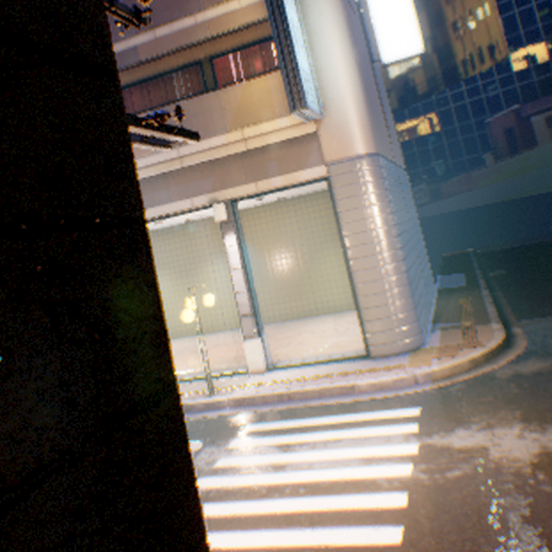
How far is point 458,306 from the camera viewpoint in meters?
17.5

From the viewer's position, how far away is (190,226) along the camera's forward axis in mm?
22336

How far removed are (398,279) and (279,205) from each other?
8.84 metres

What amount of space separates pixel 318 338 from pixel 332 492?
9.32 meters

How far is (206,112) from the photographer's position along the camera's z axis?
13.5 meters

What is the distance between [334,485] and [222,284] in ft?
48.1

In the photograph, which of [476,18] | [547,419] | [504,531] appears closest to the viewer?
[504,531]

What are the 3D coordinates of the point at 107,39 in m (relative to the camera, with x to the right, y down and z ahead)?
(-0.44, -0.62, 1.39)

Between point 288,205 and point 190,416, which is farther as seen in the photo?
point 288,205

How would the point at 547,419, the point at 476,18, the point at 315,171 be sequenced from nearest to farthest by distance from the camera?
1. the point at 547,419
2. the point at 315,171
3. the point at 476,18

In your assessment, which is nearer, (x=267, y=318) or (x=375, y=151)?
(x=375, y=151)

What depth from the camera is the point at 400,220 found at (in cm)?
1468

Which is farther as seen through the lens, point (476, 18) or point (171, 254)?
point (476, 18)

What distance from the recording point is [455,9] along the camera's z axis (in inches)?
1380

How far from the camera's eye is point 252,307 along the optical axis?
46.6 ft

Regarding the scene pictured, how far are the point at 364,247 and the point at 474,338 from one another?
10.2ft

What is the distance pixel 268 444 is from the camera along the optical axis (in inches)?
394

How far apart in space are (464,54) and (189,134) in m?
35.8

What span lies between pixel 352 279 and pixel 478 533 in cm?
725

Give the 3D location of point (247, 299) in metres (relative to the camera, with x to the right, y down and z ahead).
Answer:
(-0.71, 0.46, 14.04)

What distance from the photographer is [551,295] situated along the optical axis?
17.3m

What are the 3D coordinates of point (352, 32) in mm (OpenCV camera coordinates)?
(1974, -6293, 13929)

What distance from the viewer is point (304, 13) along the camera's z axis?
1260cm
